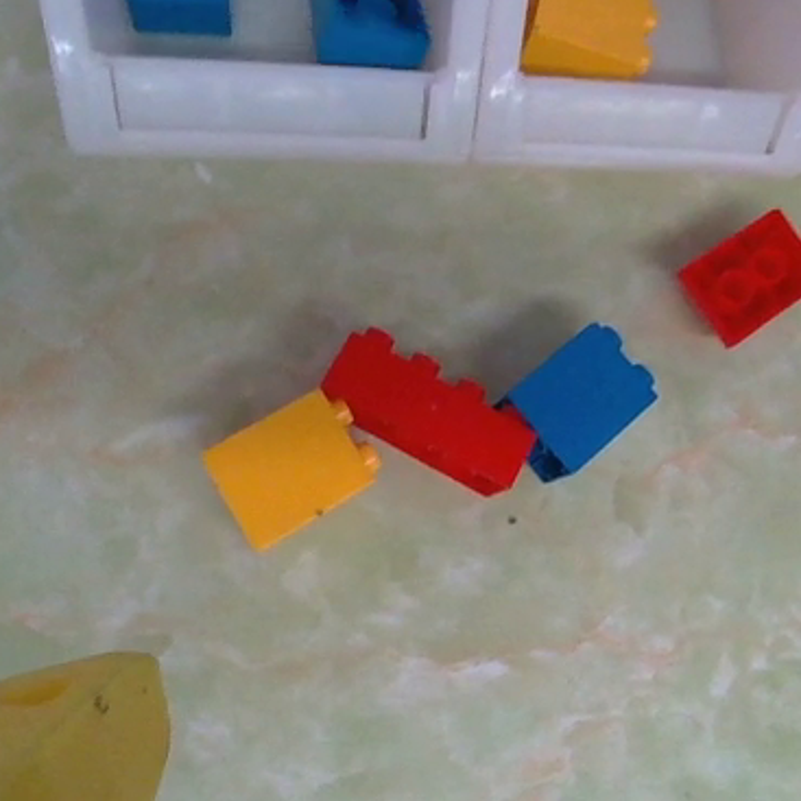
Would rotating the camera to the right push the small red brick seen at 749,276 further from the centre of view?
No.
Is it untrue that the yellow brick seen at 293,468 is not left of the small red brick seen at 749,276?
Yes.
If you stood opposite the camera facing the lens, which side is the blue brick seen at 579,398 on, right or left?
Left.
If a line-scan sensor read this frame column by column starting from the right edge, which would it capture first, the blue brick seen at 579,398 or the yellow brick seen at 293,468?
The blue brick.
